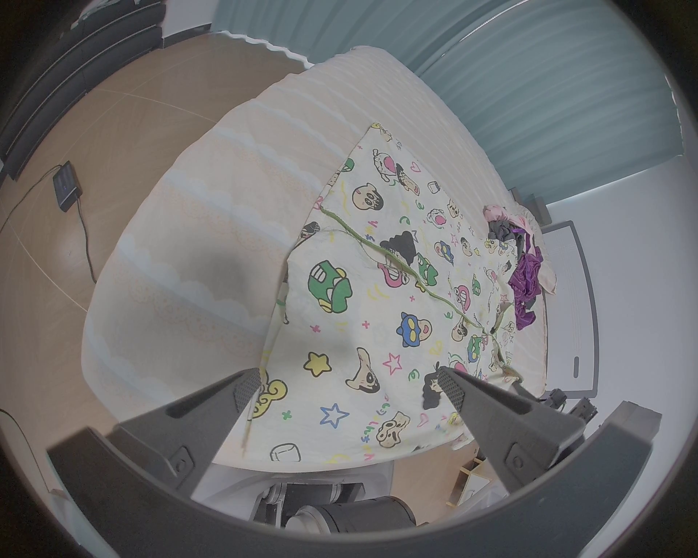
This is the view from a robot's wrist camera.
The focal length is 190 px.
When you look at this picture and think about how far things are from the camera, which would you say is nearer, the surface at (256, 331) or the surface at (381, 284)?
the surface at (256, 331)
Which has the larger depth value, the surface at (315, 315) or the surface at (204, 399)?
the surface at (315, 315)
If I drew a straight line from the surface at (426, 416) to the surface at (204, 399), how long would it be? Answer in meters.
0.257m
